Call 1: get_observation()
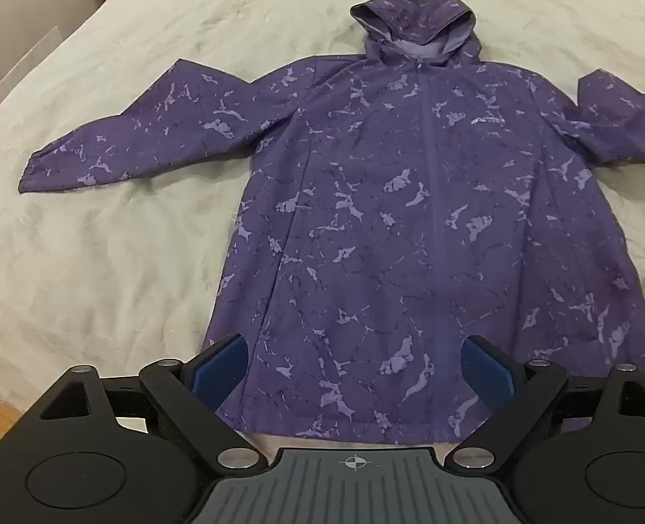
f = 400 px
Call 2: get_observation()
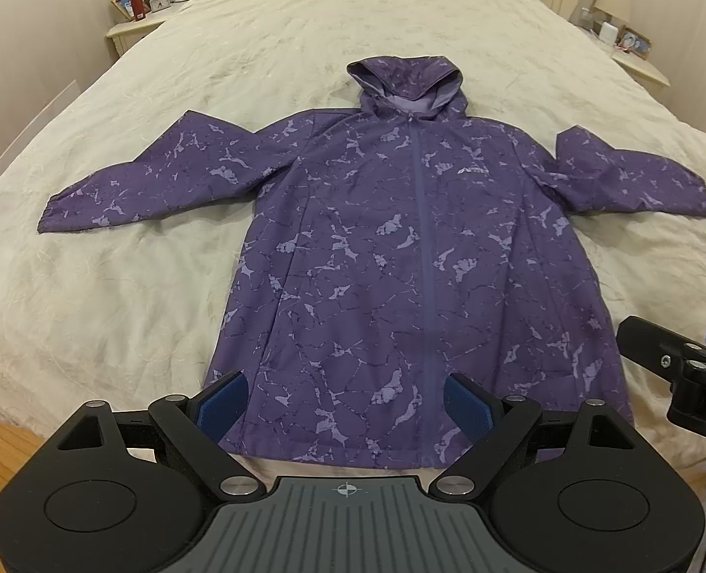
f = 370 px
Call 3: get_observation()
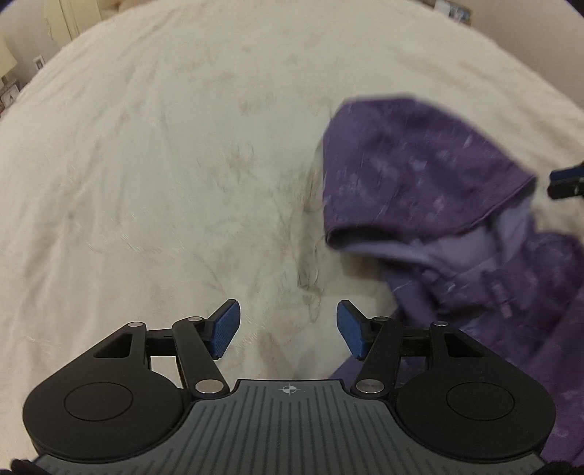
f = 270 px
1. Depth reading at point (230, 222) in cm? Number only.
21.1
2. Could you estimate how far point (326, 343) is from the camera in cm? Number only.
17.3
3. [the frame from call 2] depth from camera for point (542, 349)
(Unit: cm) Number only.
33.6
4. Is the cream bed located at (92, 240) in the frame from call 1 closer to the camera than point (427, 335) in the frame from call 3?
no
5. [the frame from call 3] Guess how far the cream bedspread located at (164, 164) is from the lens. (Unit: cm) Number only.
23.6
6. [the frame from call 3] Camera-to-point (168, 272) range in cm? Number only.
19.0
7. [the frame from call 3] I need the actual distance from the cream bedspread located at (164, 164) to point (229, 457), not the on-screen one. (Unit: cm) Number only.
25.8
